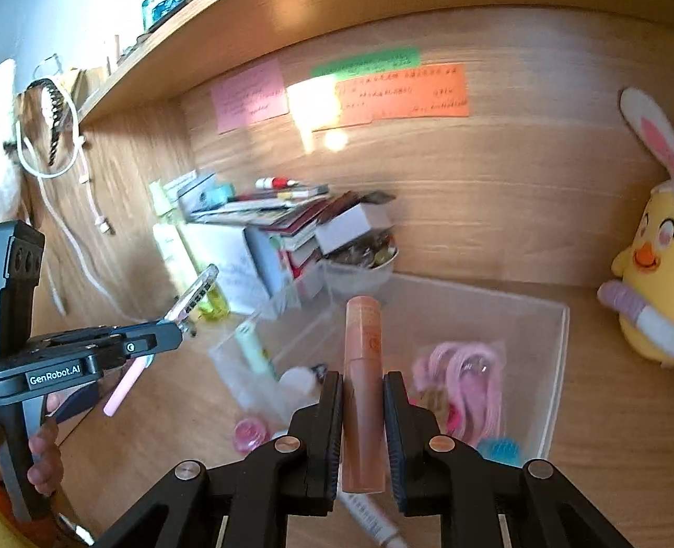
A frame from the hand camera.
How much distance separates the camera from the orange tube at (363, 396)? 0.112 metres
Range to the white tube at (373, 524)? 0.158 metres
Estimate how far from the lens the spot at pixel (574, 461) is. 0.159 metres
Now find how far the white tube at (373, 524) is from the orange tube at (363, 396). 0.122 metres
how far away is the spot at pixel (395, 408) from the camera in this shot 0.092 metres
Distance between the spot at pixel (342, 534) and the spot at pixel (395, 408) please 0.152 metres
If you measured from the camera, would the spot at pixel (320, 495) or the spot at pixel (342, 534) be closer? The spot at pixel (320, 495)
